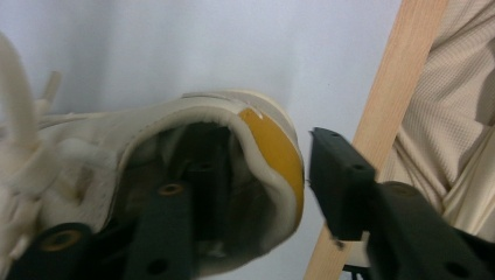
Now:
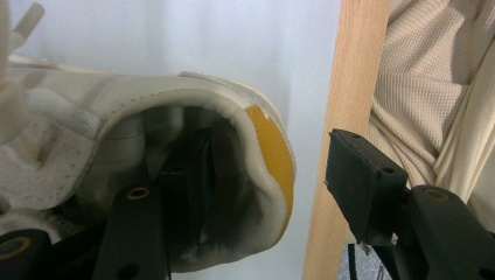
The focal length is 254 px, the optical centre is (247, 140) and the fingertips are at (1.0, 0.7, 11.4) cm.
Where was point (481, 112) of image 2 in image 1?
out of view
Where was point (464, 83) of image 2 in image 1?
[486, 124]
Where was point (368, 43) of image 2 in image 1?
[413, 53]
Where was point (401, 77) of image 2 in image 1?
[430, 105]
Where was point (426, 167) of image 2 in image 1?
[436, 198]
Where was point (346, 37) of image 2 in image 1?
[393, 42]
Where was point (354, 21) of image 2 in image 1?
[404, 29]
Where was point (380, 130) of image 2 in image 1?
[398, 152]
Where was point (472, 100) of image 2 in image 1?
[491, 141]
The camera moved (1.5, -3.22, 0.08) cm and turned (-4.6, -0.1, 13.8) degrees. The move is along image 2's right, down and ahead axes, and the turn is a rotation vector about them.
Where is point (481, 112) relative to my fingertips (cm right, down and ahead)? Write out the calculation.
Same point in image 1: out of view, so can't triangulate
Depth by eye ≈ 19.2 cm
Right of the camera ≈ 17.9 cm
Down from the camera ≈ -2.1 cm
Offset = (right, down, depth) - fingertips = (17.9, -2.1, 19.2) - (1.0, 0.7, 11.4) = (16.9, -2.8, 7.8) cm
Would the fingertips close on that exact spot? no
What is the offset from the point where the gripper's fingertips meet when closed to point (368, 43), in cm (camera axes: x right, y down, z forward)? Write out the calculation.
Same point in image 1: (413, 53)
Lens distortion: small
Corrected for the turn = (413, 53) rotated by (4.6, 0.1, -13.8) degrees = (391, -10)
Shift in y = -10 - 43 = -53 px
Pixels from centre = -10 - 140 = -150 px
Depth = (focal length × move down - pixels from centre × move ahead) / shift = (254 × (-3.22) - (-150) × 0.08) / (-53) = (-817.88 - (-12)) / (-53) = -805.88 / (-53) = 15.2 cm
Right of the camera = (x - centre x) × depth / focal length = (368 - 247) × 15.2 / 254 = 7.2 cm
Down from the camera = (y - centre y) × depth / focal length = (43 - 140) × 15.2 / 254 = -5.8 cm
Offset = (right, down, depth) - fingertips = (7.2, -5.8, 15.2) - (1.0, 0.7, 11.4) = (6.2, -6.5, 3.8) cm
Would the fingertips close on that exact spot? no
